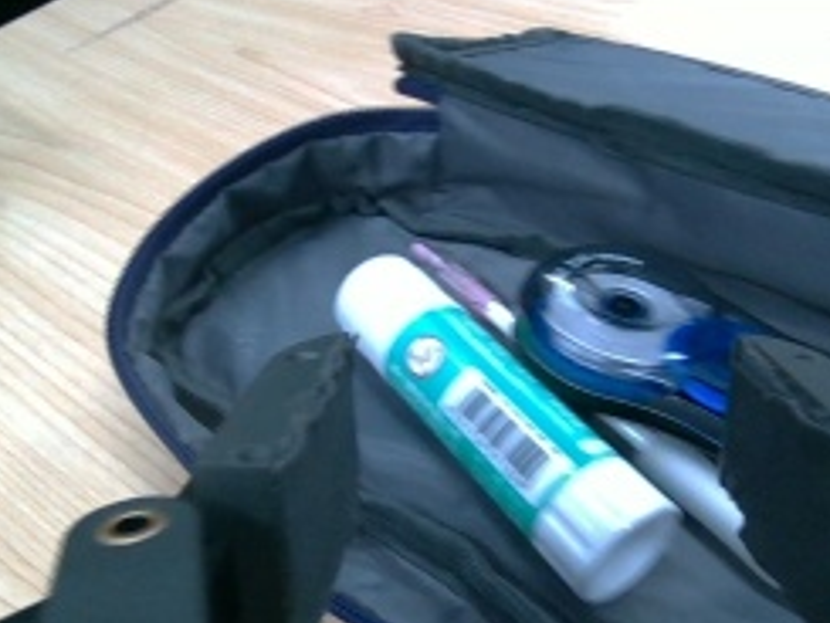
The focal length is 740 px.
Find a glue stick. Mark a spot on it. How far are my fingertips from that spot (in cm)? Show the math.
Where the fingertips would meet: at (541, 394), depth ≈ 11.2 cm
Glue stick: at (597, 519), depth ≈ 13.4 cm
Forward = object depth − fingertip depth = 13.4 − 11.2 = 2.2 cm
Right of the fingertips ≈ 1.2 cm
Down from the fingertips ≈ 2.4 cm
Distance = √(forward² + right² + down²) = √(2.2² + 1.2² + 2.4²) = 3.5 cm
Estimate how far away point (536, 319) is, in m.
0.171
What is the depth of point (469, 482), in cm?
16.6
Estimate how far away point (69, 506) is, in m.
0.190
